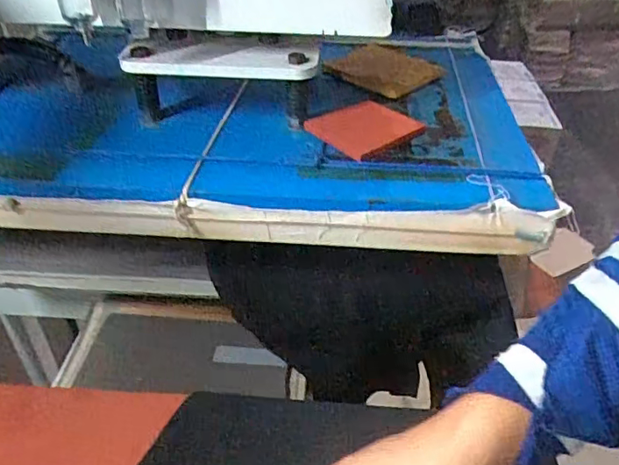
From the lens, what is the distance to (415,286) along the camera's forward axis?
571mm

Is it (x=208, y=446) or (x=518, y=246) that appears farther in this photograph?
(x=518, y=246)

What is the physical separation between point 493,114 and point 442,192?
0.417ft

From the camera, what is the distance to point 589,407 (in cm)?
29.4

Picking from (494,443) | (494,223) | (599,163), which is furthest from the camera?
(599,163)

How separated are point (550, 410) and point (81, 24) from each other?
462 millimetres

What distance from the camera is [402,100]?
602 millimetres

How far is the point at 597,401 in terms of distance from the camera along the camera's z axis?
29.4cm

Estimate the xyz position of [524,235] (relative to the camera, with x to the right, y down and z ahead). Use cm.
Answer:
(18.1, 0.3, 46.2)

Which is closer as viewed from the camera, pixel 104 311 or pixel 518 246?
pixel 518 246

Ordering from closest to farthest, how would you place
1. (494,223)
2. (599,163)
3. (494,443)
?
1. (494,443)
2. (494,223)
3. (599,163)

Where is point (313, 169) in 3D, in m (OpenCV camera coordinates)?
(0.003, -0.055, 0.484)

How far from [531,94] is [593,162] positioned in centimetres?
28.7

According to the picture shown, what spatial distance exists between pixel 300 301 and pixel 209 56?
0.870 feet

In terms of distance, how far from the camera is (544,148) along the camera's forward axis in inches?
60.14

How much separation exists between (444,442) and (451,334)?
32.6cm

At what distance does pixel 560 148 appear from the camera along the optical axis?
5.195ft

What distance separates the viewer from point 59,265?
0.578 meters

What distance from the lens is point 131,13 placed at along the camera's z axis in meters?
0.470

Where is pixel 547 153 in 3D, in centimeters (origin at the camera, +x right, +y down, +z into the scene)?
(67.0, -22.1, 154.2)

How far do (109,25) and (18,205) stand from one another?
0.178 m

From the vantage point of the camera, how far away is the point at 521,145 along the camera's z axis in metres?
0.517

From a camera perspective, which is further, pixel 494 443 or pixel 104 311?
pixel 104 311
